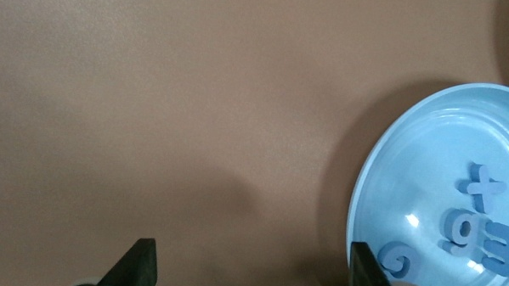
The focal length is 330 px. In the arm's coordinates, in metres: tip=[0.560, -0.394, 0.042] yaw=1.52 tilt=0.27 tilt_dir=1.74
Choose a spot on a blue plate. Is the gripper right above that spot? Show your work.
Blue plate: at (469, 126)
Where the gripper would land: (239, 228)
Error right in the image ~ 0.173 m
Error up in the image ~ 0.061 m
Image right, in the arm's axes = (cos(yaw), sin(yaw)) = (cos(1.52), sin(1.52)) = (0.051, 0.999)
Image up, in the arm's axes = (-sin(yaw), cos(yaw)) = (-0.999, 0.051)
Move = error right * image right + error up * image up = 0.173 * (0.051, 0.999) + 0.061 * (-0.999, 0.051) = (-0.052, 0.176) m
Goal = tip + move = (0.560, -0.394) + (-0.052, 0.176) = (0.508, -0.218) m
Distance to move = sqrt((-0.052)**2 + 0.176**2) = 0.184 m
Lined up (within 0.02 m)? 0.184 >= 0.02, so no
